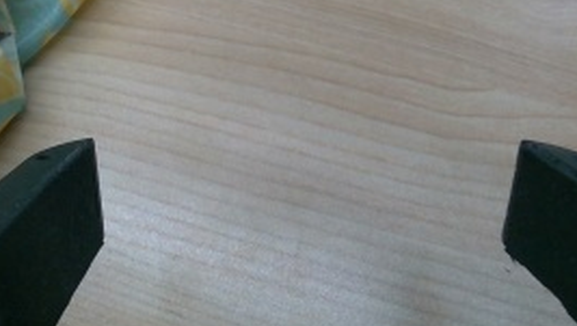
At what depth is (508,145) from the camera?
0.150 meters

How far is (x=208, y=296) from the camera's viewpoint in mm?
129

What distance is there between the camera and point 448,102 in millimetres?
156

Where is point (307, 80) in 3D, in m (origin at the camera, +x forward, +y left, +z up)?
(0.159, -0.006, 0.028)

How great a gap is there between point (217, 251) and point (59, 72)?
86mm

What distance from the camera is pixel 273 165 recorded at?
14.6 centimetres

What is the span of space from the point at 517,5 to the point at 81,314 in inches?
7.03

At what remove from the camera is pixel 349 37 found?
16.7 cm

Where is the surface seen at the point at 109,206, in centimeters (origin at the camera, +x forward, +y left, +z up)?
(13.9, 5.4, -1.3)

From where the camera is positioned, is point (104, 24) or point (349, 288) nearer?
point (349, 288)

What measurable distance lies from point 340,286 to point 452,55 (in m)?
0.090

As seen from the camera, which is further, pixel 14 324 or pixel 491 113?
pixel 491 113

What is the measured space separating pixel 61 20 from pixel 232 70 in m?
0.063

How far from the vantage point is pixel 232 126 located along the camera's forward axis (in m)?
0.151

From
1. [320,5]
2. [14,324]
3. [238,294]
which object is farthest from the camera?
[320,5]

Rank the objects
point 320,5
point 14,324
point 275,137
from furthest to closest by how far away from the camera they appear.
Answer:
point 320,5, point 275,137, point 14,324

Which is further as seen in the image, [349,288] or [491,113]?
[491,113]

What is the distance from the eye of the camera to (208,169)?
145 mm

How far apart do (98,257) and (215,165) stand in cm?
4.3

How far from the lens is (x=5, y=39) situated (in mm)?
148

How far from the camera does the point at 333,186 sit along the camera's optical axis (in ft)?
0.469

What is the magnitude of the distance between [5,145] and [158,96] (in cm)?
5.2

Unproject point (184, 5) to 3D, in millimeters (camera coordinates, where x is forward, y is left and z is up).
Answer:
(172, 39, 60)
